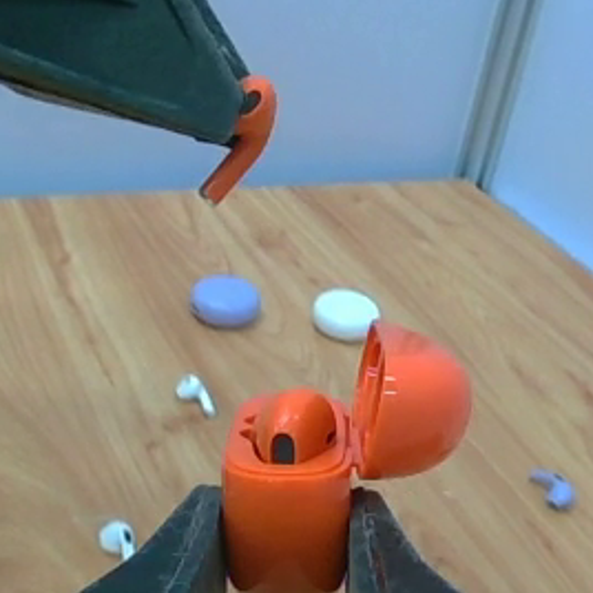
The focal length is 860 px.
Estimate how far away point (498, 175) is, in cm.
92.9
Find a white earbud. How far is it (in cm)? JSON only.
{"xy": [191, 390], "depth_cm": 53.1}
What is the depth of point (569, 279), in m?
0.77
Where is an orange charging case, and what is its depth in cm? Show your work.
Position in the image: (295, 452)
Edge pixels: (230, 570), (421, 337)
Size in the image = sqrt((421 - 230)^2 + (570 - 337)^2) = 301 px
Physical size ≈ 4.7 cm
Depth = focal length * physical size / size in the image = 860 * 4.7 / 301 = 13.4 cm
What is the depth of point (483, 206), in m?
0.87
